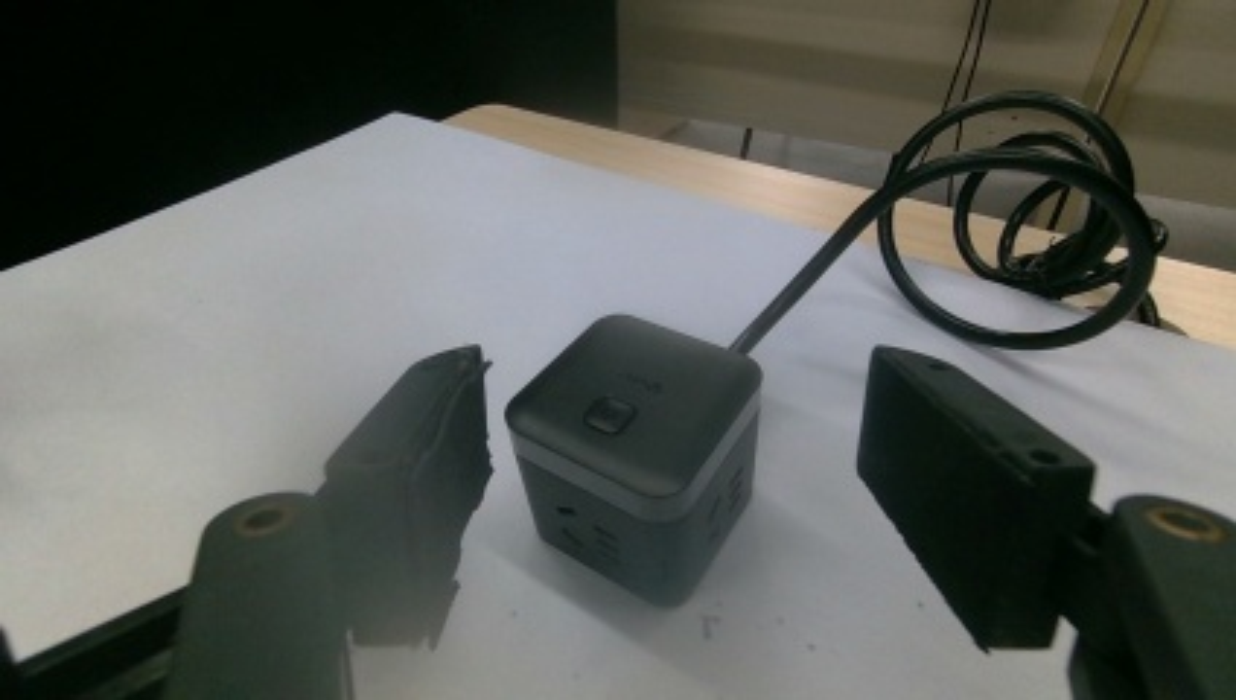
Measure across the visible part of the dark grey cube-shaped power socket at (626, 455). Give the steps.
True size ~ 7.7 cm
Endpoints: (571, 553), (692, 340)
Size in the image = sqrt((692 - 571)**2 + (553 - 340)**2) = 245 px
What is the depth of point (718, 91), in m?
1.484
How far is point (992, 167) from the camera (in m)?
0.199
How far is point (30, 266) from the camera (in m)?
0.393
